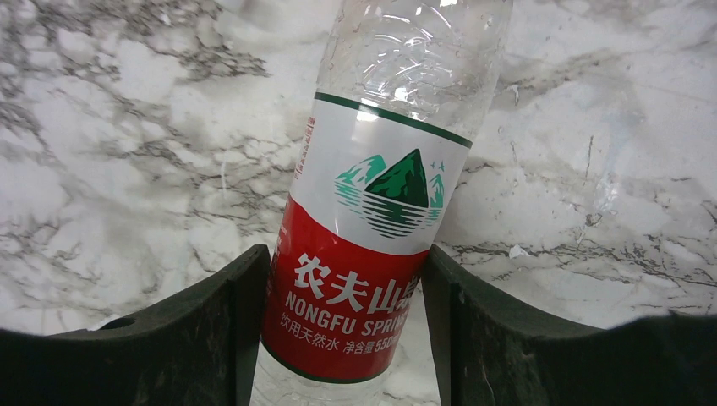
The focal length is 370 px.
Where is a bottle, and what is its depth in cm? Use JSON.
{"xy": [409, 69], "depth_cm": 10.3}
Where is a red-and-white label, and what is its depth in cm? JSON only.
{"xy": [377, 165], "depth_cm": 10.4}
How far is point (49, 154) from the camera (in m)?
0.292
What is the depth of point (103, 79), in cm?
27.4
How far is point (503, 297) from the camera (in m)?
0.089
